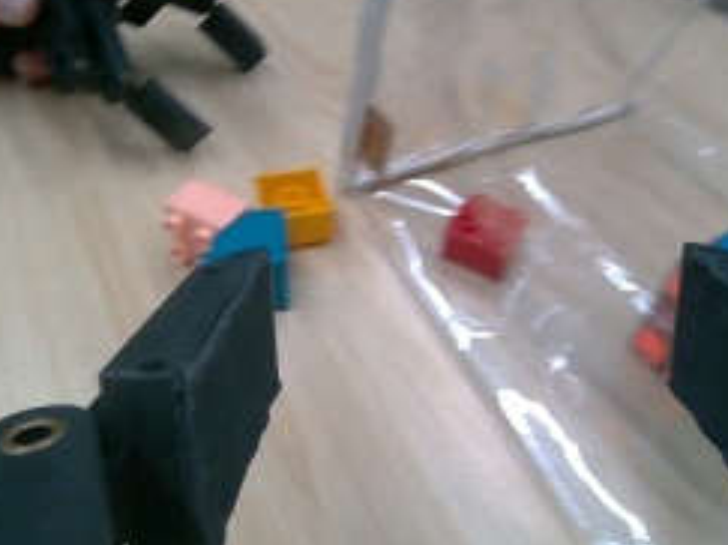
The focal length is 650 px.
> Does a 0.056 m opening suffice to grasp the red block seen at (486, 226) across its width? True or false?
True.
